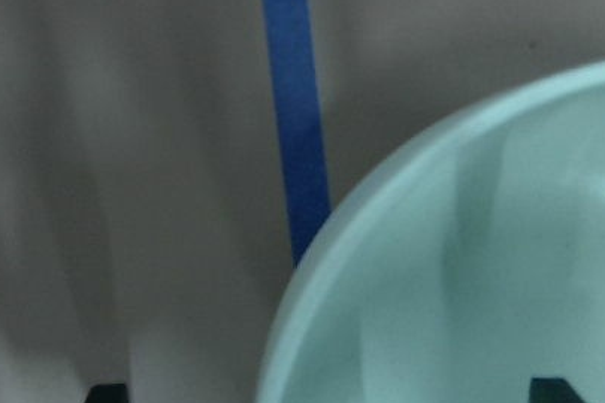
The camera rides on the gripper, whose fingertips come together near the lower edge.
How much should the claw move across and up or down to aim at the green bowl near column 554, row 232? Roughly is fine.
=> right 5 cm and up 4 cm
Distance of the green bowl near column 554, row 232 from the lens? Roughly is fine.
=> about 16 cm
